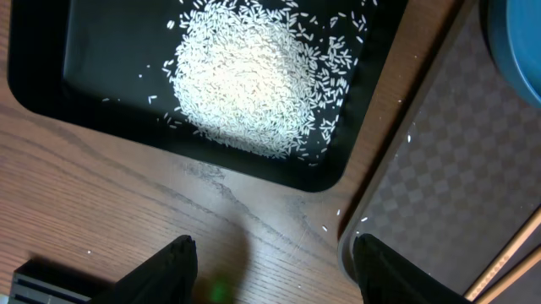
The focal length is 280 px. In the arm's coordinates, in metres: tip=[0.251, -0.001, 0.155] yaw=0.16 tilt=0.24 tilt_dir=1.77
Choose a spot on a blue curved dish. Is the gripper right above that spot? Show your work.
Blue curved dish: pixel (508, 41)
Spot straight below the gripper: (273, 151)
Offset right in the image ≈ 0.160 m
Offset up in the image ≈ 0.090 m
Image right, in the arm's axes = (cos(yaw), sin(yaw)) = (cos(0.16), sin(0.16)) = (0.987, 0.159)
Image up, in the arm's axes = (-sin(yaw), cos(yaw)) = (-0.159, 0.987)
Move = offset right * image right + offset up * image up = 0.160 * (0.987, 0.159) + 0.090 * (-0.159, 0.987) = (0.144, 0.114) m
Goal = tip + move = (0.251, -0.001) + (0.144, 0.114) = (0.395, 0.113) m
Length of the move = sqrt(0.144^2 + 0.114^2) = 0.184 m
Lined up (within 0.02 m)? 0.184 >= 0.02, so no
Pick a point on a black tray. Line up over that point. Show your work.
Black tray: pixel (61, 81)
Spot straight below the gripper: (273, 151)
Offset right in the image ≈ -0.192 m
Offset up in the image ≈ 0.062 m
Image right, in the arm's axes = (cos(yaw), sin(yaw)) = (cos(0.16), sin(0.16)) = (0.987, 0.159)
Image up, in the arm's axes = (-sin(yaw), cos(yaw)) = (-0.159, 0.987)
Move = offset right * image right + offset up * image up = -0.192 * (0.987, 0.159) + 0.062 * (-0.159, 0.987) = (-0.199, 0.031) m
Goal = tip + move = (0.251, -0.001) + (-0.199, 0.031) = (0.052, 0.030) m
Length of the move = sqrt((-0.199)^2 + 0.031^2) = 0.201 m
Lined up to begin with (within 0.02 m)? 0.201 >= 0.02, so no
